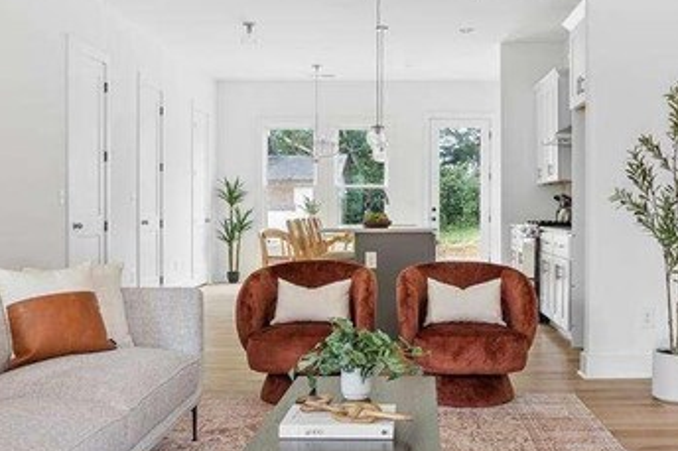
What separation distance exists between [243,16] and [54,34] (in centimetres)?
201

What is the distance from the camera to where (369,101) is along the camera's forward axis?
1176 centimetres

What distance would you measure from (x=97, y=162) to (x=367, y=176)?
491cm

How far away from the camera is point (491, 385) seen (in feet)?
15.0

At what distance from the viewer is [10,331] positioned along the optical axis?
11.8 feet

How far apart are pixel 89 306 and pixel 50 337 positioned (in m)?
0.22

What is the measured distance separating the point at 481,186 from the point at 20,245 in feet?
22.8

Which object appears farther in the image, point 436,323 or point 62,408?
point 436,323

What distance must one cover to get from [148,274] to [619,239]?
5.40m

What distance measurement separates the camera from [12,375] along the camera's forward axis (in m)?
3.34

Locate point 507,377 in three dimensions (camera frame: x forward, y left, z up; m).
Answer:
(4.71, -0.97, -0.87)

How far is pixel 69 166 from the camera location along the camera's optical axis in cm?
685

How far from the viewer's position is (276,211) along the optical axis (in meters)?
11.9

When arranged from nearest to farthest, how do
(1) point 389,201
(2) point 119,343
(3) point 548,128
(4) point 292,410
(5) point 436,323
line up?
1. (4) point 292,410
2. (2) point 119,343
3. (5) point 436,323
4. (3) point 548,128
5. (1) point 389,201

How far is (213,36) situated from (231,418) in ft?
18.5

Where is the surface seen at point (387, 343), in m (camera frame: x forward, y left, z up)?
(2.80, -0.16, -0.40)

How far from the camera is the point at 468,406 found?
4518 mm

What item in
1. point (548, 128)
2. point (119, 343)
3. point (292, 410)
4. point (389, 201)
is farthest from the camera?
point (389, 201)

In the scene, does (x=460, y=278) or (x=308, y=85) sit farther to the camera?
(x=308, y=85)

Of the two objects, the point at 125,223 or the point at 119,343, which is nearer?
the point at 119,343

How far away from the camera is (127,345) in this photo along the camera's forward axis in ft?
12.7

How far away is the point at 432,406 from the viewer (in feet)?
9.44

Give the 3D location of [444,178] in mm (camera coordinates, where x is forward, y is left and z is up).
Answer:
(11604, -1480, 661)
